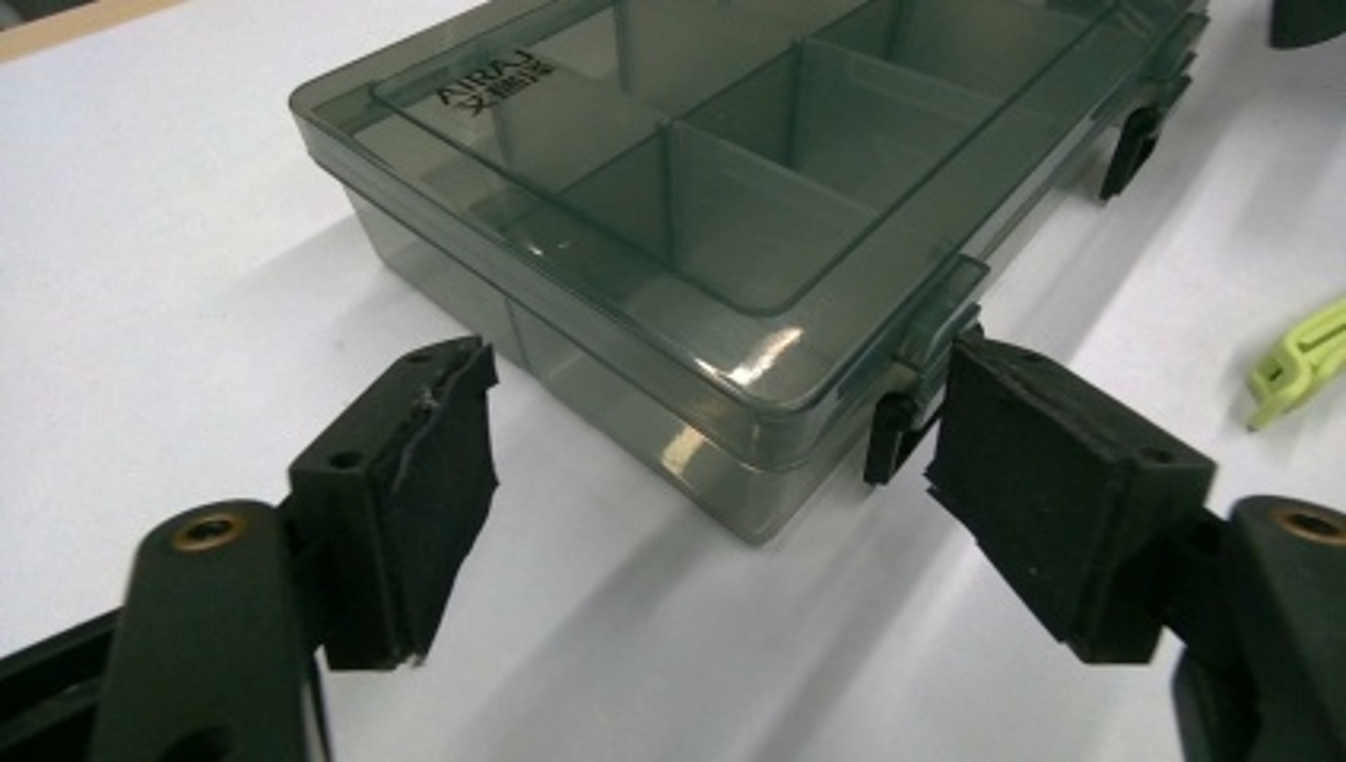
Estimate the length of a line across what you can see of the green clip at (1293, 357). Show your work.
Real size: about 1.2 cm
Edge pixels: (1279, 341), (1319, 389)
Apparent size = sqrt((1319 - 1279)^2 + (389 - 341)^2) = 62 px
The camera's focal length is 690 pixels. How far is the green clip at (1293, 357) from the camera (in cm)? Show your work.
Depth = focal length * real size / apparent size = 690 * 1.2 / 62 = 13.4 cm
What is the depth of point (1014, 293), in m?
0.170
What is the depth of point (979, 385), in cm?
8.9
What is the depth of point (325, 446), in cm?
7.3
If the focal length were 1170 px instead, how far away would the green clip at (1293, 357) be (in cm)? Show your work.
Depth = focal length * real size / apparent size = 1170 * 1.2 / 62 = 22.6 cm
